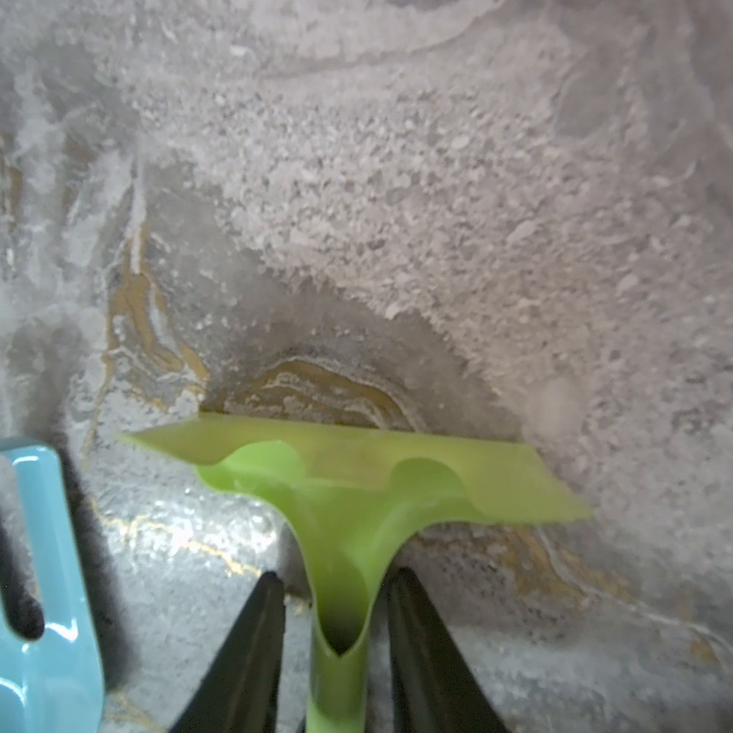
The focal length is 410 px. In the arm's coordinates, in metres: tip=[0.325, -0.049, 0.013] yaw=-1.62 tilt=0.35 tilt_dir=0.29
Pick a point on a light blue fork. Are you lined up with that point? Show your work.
Light blue fork: at (3, 683)
Where the gripper would land: (343, 594)
Offset right in the picture: about -0.097 m
Offset up in the picture: about -0.038 m
Picture right, in the arm's axes = (cos(yaw), sin(yaw)) = (cos(-1.62), sin(-1.62)) = (-0.049, -0.999)
Picture up, in the arm's axes = (-sin(yaw), cos(yaw)) = (0.999, -0.049)
Move = offset right * picture right + offset up * picture up = -0.097 * (-0.049, -0.999) + (-0.038) * (0.999, -0.049) = (-0.033, 0.099) m
Goal = tip + move = (0.325, -0.049) + (-0.033, 0.099) = (0.292, 0.050) m
Length of the move = sqrt((-0.033)^2 + 0.099^2) = 0.104 m
Lined up (within 0.02 m)? 0.104 >= 0.02, so no
